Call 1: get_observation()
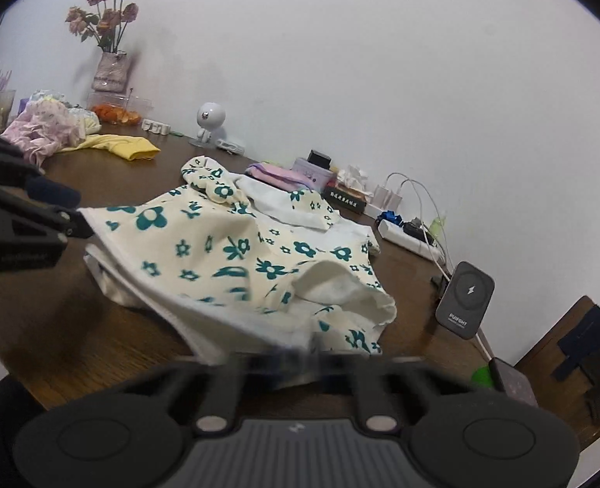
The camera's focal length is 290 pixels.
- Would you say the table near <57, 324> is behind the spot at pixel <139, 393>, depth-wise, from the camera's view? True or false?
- true
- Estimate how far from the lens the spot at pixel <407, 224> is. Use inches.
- around 24.8 in
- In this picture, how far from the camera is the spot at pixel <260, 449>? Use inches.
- around 1.7 in
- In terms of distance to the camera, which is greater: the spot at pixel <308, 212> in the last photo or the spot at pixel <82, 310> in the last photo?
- the spot at pixel <308, 212> in the last photo
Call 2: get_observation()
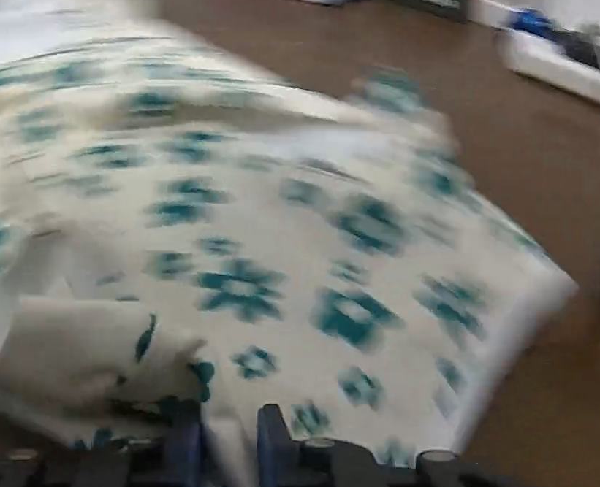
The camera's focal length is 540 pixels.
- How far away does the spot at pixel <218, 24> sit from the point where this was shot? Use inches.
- around 16.1 in
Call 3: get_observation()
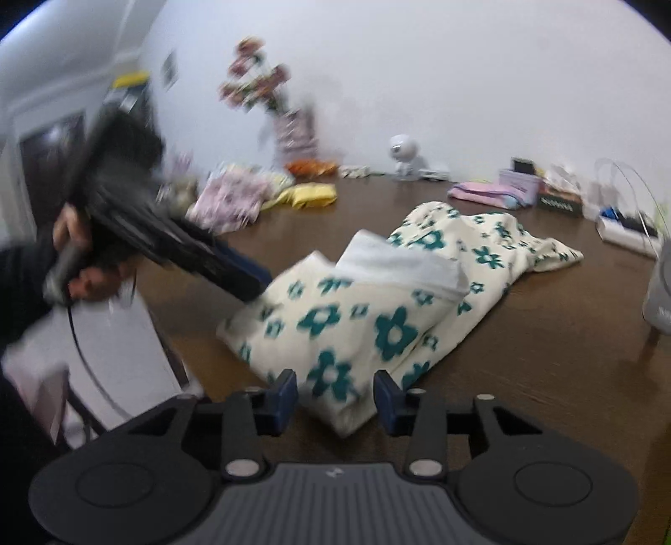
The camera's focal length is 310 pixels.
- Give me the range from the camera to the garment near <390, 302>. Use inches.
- around 8.0 in
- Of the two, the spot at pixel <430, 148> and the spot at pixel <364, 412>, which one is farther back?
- the spot at pixel <430, 148>
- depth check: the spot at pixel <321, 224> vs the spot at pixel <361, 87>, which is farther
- the spot at pixel <361, 87>
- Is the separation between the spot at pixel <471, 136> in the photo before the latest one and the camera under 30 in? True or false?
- true
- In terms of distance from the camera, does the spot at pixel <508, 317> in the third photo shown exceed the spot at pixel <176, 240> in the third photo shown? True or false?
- true
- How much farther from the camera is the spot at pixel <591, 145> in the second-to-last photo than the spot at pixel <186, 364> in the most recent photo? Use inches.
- 5.2 in
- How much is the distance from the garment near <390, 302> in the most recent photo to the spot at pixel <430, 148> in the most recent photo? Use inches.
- around 30.7 in
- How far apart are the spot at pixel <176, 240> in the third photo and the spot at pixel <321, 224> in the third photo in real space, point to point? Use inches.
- around 13.0 in
